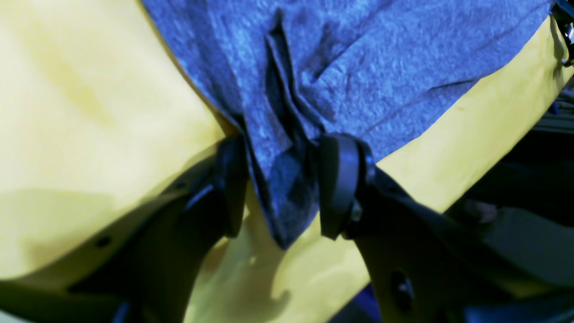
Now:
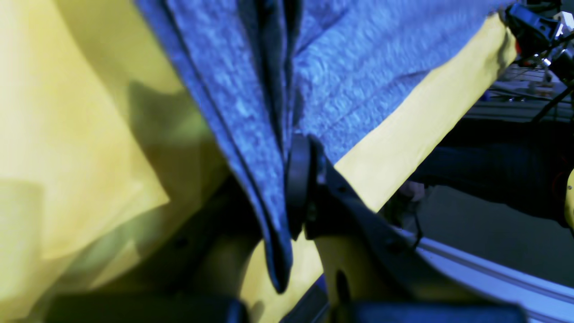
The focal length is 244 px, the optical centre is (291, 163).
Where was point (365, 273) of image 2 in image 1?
on the gripper
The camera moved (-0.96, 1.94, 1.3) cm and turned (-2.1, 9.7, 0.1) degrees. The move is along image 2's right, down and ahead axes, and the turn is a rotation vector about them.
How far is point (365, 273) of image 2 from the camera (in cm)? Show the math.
Match in image 1: it moves with the camera, so can't triangulate
Depth by eye: about 6.5 cm
